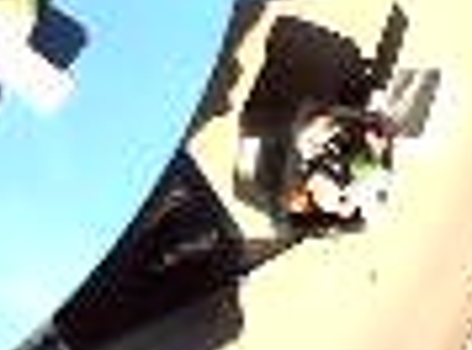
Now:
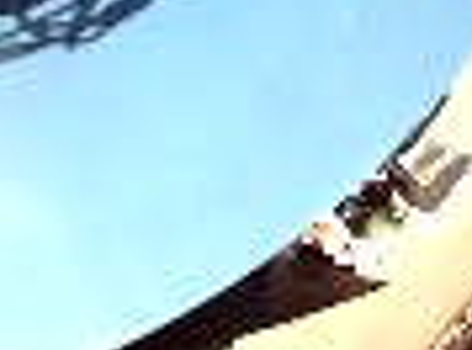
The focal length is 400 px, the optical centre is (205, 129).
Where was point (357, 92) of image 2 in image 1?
[92, 162]
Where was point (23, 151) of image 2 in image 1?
out of view
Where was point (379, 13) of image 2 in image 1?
[80, 117]
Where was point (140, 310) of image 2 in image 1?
[25, 307]
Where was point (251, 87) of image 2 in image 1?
[18, 194]
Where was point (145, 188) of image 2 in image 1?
out of view
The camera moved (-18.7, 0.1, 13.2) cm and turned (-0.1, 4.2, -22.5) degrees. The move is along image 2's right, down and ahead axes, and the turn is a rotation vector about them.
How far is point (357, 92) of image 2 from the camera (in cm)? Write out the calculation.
In image 1: (92, 162)
Lens distortion: too large to triangulate
Depth ≈ 17.8 cm
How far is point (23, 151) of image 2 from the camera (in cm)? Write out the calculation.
In image 1: out of view, so can't triangulate
Depth ≈ 10.7 cm
